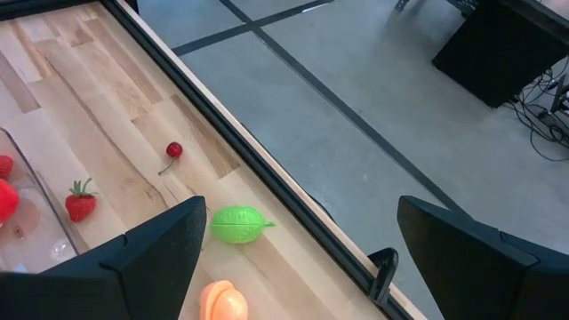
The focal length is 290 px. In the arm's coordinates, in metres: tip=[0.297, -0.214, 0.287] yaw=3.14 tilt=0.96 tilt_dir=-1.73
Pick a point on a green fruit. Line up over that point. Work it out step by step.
Green fruit: pixel (237, 225)
Going straight down, the gripper lands at: (241, 300)
Gap right in the picture ~ -0.012 m
Gap up in the picture ~ 0.084 m
Picture right, in the arm's axes = (cos(yaw), sin(yaw)) = (cos(3.14), sin(3.14)) = (-1.000, 0.002)
Picture up, in the arm's axes = (-sin(yaw), cos(yaw)) = (-0.002, -1.000)
Move = gap right * picture right + gap up * picture up = -0.012 * (-1.000, 0.002) + 0.084 * (-0.002, -1.000) = (0.012, -0.084) m
Goal = tip + move = (0.297, -0.214) + (0.012, -0.084) = (0.309, -0.298) m
Distance to move = sqrt(0.012**2 + (-0.084)**2) = 0.085 m
Lined up before the move (within 0.02 m)? 0.085 >= 0.02, so no
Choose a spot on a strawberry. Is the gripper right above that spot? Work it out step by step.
Strawberry: pixel (80, 201)
Going straight down, the gripper lands at: (241, 300)
Gap right in the picture ~ -0.201 m
Gap up in the picture ~ 0.103 m
Picture right, in the arm's axes = (cos(yaw), sin(yaw)) = (cos(3.14), sin(3.14)) = (-1.000, 0.002)
Picture up, in the arm's axes = (-sin(yaw), cos(yaw)) = (-0.002, -1.000)
Move = gap right * picture right + gap up * picture up = -0.201 * (-1.000, 0.002) + 0.103 * (-0.002, -1.000) = (0.201, -0.103) m
Goal = tip + move = (0.297, -0.214) + (0.201, -0.103) = (0.498, -0.317) m
Distance to move = sqrt(0.201**2 + (-0.103)**2) = 0.226 m
Lined up (within 0.02 m)? 0.226 >= 0.02, so no
